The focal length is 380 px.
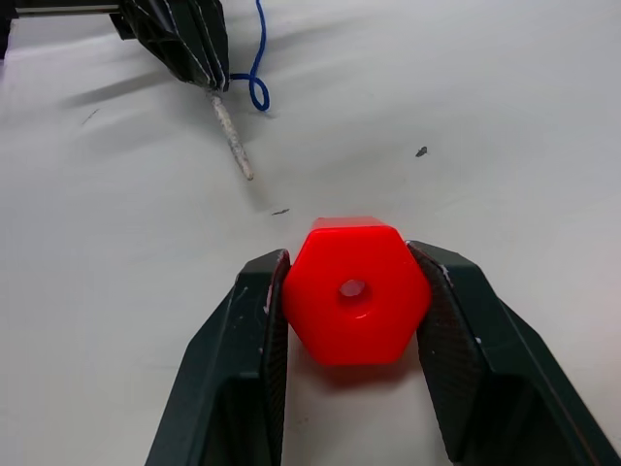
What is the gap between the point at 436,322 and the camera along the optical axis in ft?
0.252

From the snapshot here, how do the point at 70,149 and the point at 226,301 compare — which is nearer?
the point at 226,301

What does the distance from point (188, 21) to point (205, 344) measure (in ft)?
0.393

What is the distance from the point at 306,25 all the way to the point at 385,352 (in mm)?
203

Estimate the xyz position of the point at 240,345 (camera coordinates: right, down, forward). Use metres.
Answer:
(-0.012, 0.019, 0.062)

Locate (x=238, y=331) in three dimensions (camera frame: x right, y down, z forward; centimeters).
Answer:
(-1.2, 1.7, 6.4)

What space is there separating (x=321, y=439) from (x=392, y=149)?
105mm

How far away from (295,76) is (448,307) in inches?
5.96

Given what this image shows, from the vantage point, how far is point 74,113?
17.7 cm

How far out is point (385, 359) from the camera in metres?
0.081

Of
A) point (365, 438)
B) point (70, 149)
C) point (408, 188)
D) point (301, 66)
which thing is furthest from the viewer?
point (301, 66)

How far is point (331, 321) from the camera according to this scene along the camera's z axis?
0.081 m

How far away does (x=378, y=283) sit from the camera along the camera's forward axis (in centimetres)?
8.0

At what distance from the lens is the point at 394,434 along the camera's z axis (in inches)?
3.26

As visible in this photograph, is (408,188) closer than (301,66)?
Yes

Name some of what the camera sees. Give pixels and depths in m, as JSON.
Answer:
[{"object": "small red plastic cube", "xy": [354, 289], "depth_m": 0.083}]

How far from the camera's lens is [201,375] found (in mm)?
60

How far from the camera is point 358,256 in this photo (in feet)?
0.262
